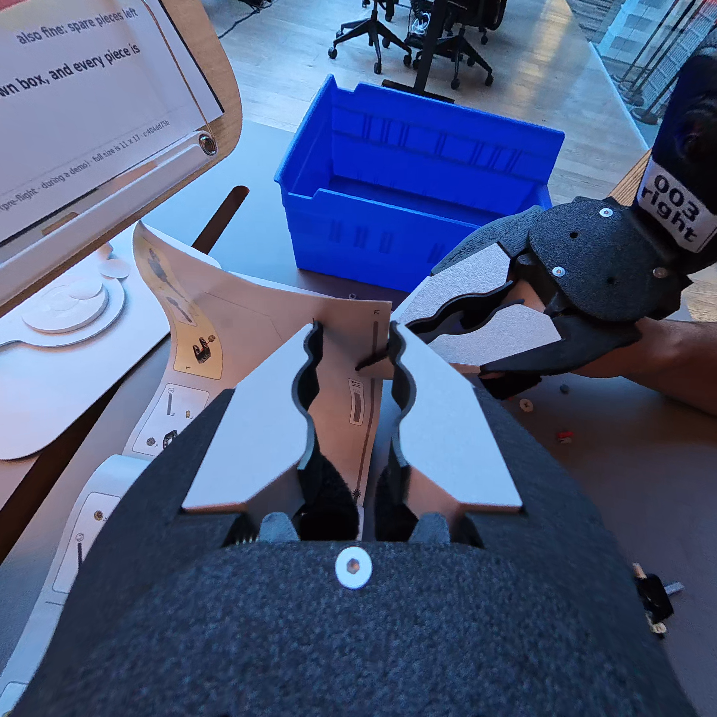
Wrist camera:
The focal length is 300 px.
z offset the point at (396, 287) from the point at (196, 434):
9.8in
the point at (509, 388) z-depth:
7.9in
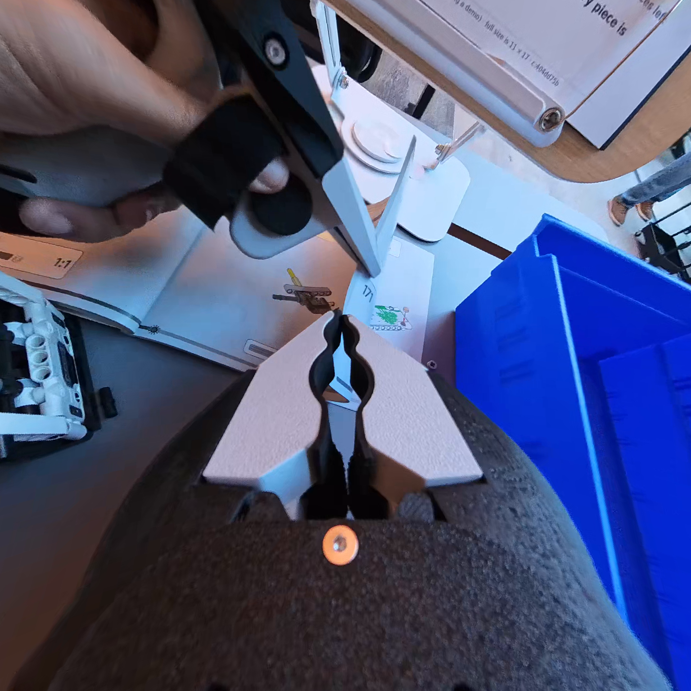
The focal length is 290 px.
the point at (668, 317) z-depth:
9.6in
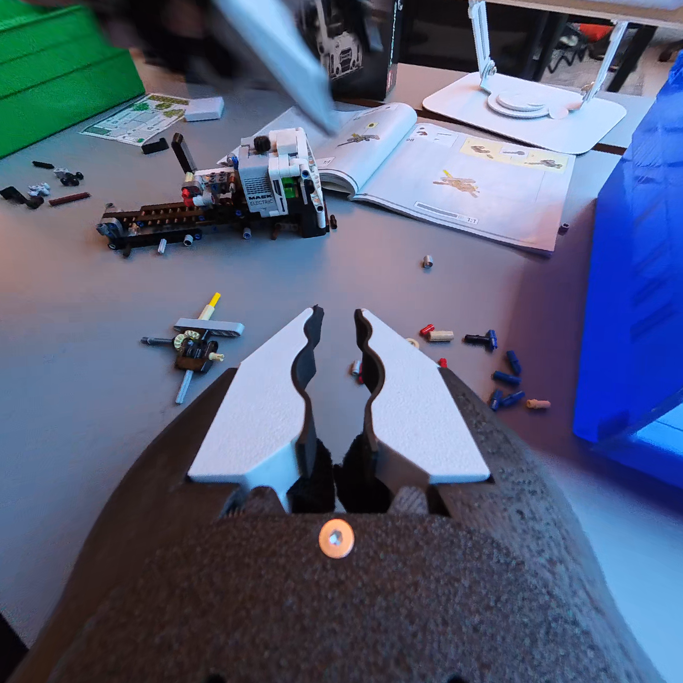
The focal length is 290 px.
the point at (429, 33) z-depth:
42.1in
